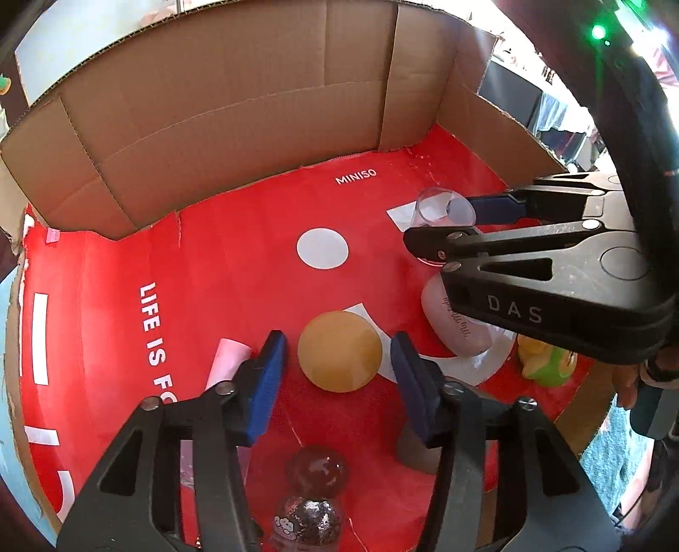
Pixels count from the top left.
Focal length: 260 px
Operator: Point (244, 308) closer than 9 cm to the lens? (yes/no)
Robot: no
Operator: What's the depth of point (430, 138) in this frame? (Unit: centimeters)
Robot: 21.5
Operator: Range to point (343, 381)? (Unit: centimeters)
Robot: 10.3
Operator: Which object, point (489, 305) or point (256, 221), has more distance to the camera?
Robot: point (256, 221)
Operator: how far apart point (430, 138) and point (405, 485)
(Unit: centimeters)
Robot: 26.7
